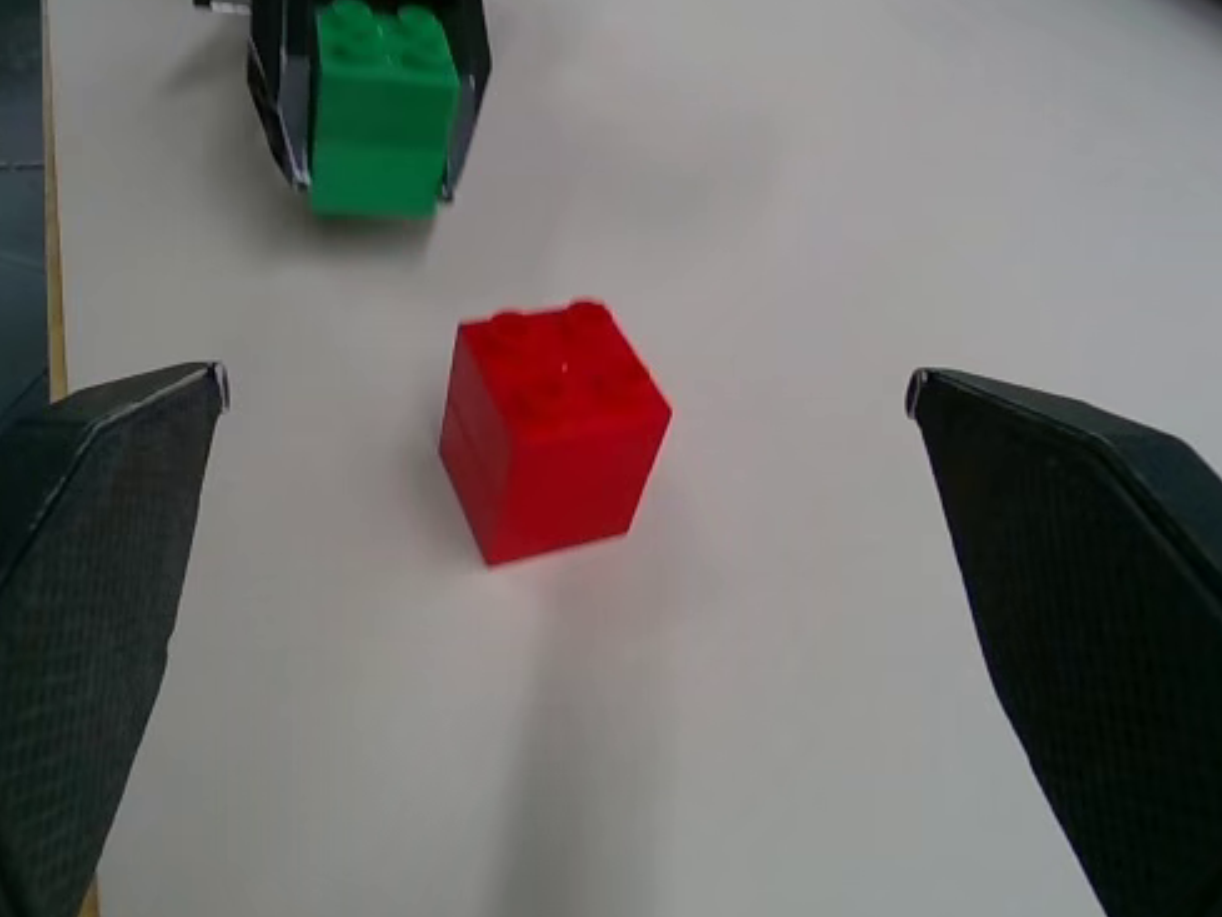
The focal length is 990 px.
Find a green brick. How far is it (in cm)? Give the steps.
Pixel: (386, 73)
Edge pixels: (380, 213), (390, 16)
Apparent span = sqrt((390 - 380)**2 + (213 - 16)**2) = 197 px
Actual span ~ 4.6 cm
Distance from the camera = focal length * actual span / apparent span = 990 * 4.6 / 197 = 23.1 cm
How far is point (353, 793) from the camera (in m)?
0.16
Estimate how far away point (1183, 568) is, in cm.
6.3
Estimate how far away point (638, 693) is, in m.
0.18
